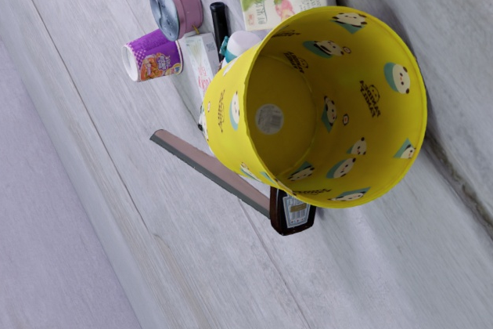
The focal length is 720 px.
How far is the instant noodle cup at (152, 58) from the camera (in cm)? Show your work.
Edges: (123, 62), (179, 50)
Actual span parallel to the image plane ≈ 12.1 cm
Apparent span = √((179 − 123)² + (62 − 50)²) = 57 px
Depth = focal length × actual span ÷ apparent span = 720 × 12.1 ÷ 57 = 152.8 cm
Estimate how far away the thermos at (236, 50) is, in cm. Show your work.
Edges: (260, 34), (204, 134)
Actual span parallel to the image plane ≈ 18.7 cm
Apparent span = √((260 − 204)² + (134 − 34)²) = 115 px
Depth = focal length × actual span ÷ apparent span = 720 × 18.7 ÷ 115 = 117.1 cm
